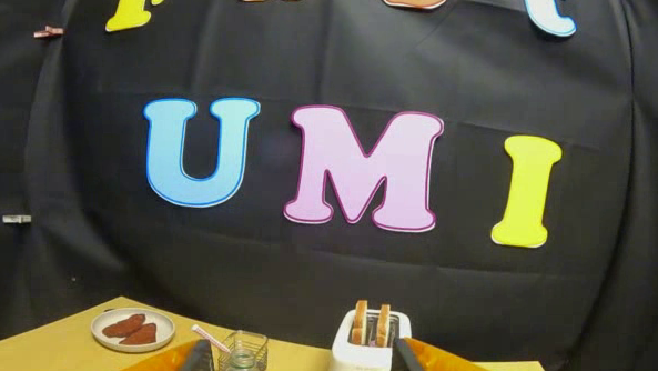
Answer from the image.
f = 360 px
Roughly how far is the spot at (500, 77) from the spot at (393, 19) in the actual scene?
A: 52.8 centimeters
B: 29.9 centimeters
B
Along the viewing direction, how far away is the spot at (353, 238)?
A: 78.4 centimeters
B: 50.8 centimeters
A
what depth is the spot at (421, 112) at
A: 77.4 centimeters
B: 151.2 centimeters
A
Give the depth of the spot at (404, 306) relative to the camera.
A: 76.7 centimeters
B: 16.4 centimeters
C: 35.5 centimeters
A
